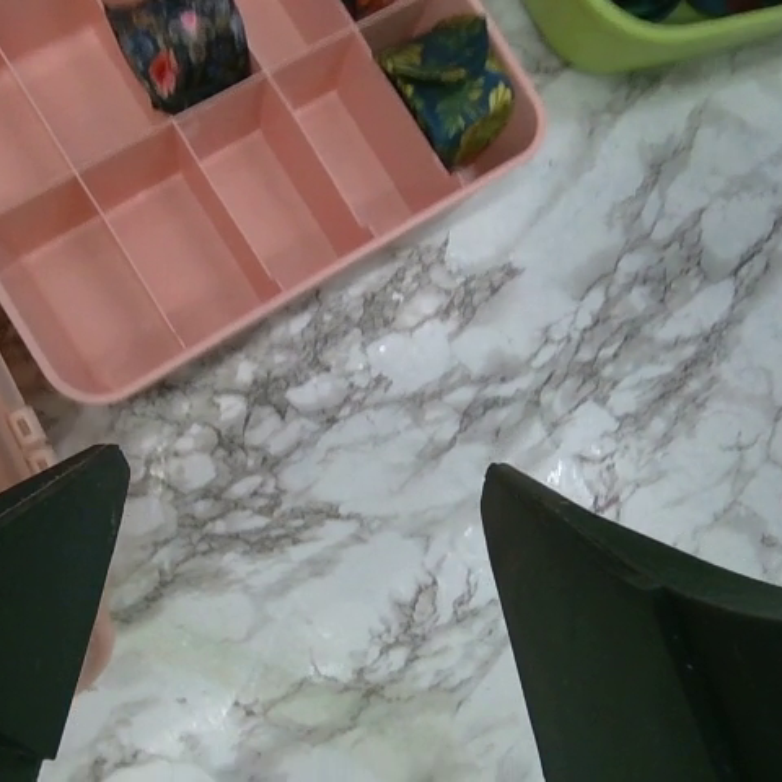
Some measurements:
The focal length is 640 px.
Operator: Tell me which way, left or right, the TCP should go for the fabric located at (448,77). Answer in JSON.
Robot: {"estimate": "right"}
